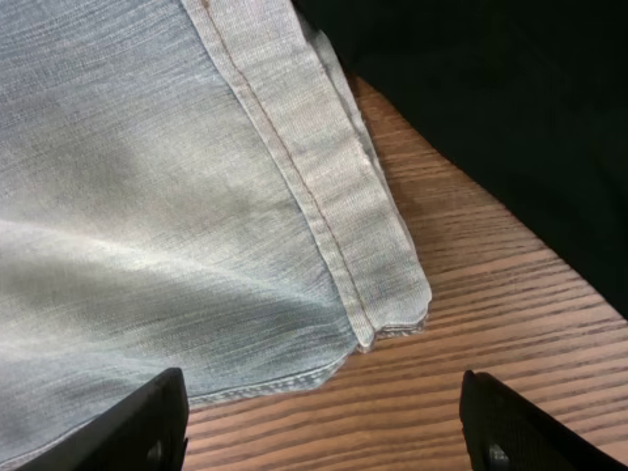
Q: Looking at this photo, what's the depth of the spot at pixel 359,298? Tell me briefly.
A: Roughly 17.7 cm from the viewpoint.
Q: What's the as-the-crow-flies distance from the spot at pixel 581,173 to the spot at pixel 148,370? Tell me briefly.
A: About 20.2 cm.
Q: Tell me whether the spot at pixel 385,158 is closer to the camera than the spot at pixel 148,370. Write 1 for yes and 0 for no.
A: 1
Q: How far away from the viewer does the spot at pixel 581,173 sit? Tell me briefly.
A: 15.9 cm.
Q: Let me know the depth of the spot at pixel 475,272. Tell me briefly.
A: Estimated at 17.6 cm.
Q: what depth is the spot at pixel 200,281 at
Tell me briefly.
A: It's 18.3 cm away.
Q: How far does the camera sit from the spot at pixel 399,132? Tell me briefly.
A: Roughly 16.3 cm.
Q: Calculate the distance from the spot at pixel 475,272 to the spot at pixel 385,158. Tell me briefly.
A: Best guess: 6.2 cm.
